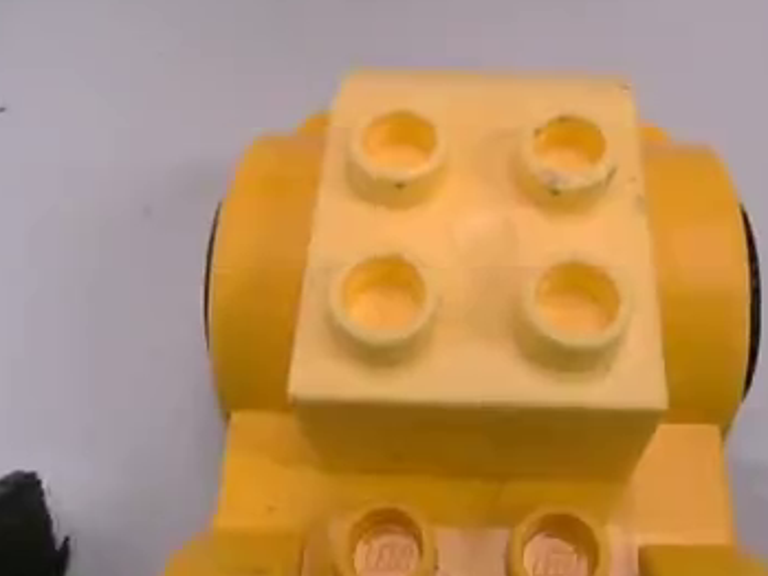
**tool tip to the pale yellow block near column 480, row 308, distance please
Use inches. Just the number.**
1.2

